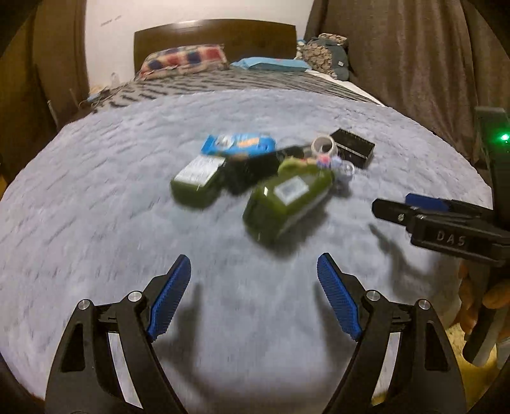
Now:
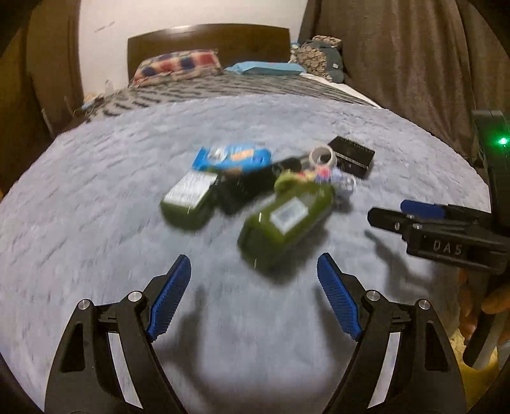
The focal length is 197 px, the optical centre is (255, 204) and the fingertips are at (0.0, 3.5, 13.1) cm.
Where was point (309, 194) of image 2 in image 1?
[310, 174]
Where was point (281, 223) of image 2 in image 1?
[284, 196]
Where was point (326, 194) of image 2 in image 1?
[326, 176]
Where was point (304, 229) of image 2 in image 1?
[305, 206]
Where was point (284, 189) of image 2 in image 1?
[287, 173]
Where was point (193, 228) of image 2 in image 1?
[202, 206]
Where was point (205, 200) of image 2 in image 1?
[213, 181]
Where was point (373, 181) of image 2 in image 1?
[372, 172]
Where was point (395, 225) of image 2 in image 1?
[399, 216]
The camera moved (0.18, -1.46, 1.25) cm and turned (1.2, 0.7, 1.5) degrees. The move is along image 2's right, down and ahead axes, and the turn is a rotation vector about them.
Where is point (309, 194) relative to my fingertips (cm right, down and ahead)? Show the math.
Match in image 1: (310, 174)
Lens distortion: small
Without the rotation = (310, 174) rotated by (-1.2, -0.7, -1.5) degrees = (307, 177)
Disparity in y = 177 - 194 = -17 px
Pixels from centre = 177 - 204 = -27 px
Depth = (focal length * move down - pixels from centre * move ahead) / disparity = (197 * (-1.46) - (-27) * 1.25) / (-17) = (-287.62 - (-33.75)) / (-17) = -253.87 / (-17) = 14.9 cm
Right of the camera ~ 4.3 cm
Down from the camera ~ -0.8 cm
Offset = (right, down, depth) - fingertips = (4.3, -0.8, 14.9) - (0.0, 3.5, 13.1) = (4.3, -4.3, 1.8) cm
Between the fingers? no
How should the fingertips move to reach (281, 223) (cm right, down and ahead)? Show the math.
Match in image 1: (284, 196)
Lens distortion: small
Without the rotation = (284, 196) rotated by (-1.2, -0.7, -1.5) degrees = (281, 199)
Disparity in y = 199 - 223 = -24 px
Pixels from centre = 199 - 204 = -5 px
Depth = (focal length * move down - pixels from centre * move ahead) / disparity = (197 * (-1.46) - (-5) * 1.25) / (-24) = (-287.62 - (-6.25)) / (-24) = -281.37 / (-24) = 11.7 cm
Right of the camera = (x - centre x) * depth / focal length = (281 - 255) * 11.7 / 197 = 1.5 cm
Down from the camera = (y - centre y) * depth / focal length = (223 - 204) * 11.7 / 197 = 1.1 cm
Offset = (right, down, depth) - fingertips = (1.5, 1.1, 11.7) - (0.0, 3.5, 13.1) = (1.5, -2.4, -1.4) cm
Between the fingers? no
